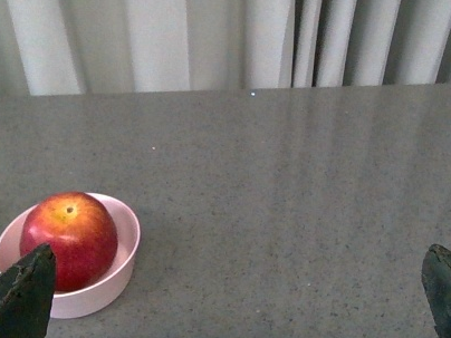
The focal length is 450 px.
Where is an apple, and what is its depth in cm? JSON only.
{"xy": [72, 221], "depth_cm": 35.6}
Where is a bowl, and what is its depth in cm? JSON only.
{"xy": [79, 302], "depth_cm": 35.3}
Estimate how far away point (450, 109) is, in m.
0.681
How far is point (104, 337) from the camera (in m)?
0.348
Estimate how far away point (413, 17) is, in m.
0.679
